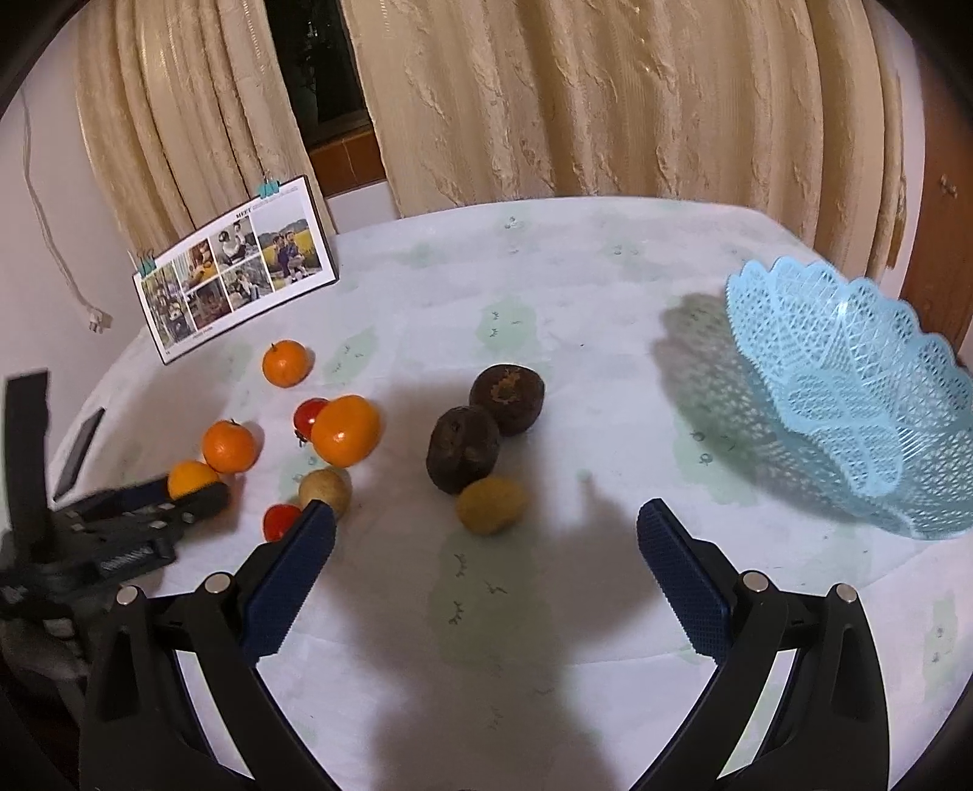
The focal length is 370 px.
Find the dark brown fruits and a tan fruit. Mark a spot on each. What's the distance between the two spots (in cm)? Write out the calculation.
Dark brown fruits: pixel (461, 447), depth ≈ 16.5 cm
Tan fruit: pixel (491, 505), depth ≈ 15.0 cm
Difference in the image plane ≈ 2.6 cm
Depth difference = 16.5 - 15.0 = 1.5 cm
Straight-line distance = √(difference in the image plane² + depth difference²) = √(2.6² + 1.5²) = 3.0 cm
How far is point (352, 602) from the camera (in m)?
0.14
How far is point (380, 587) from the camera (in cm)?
15.0
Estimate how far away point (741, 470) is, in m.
0.15
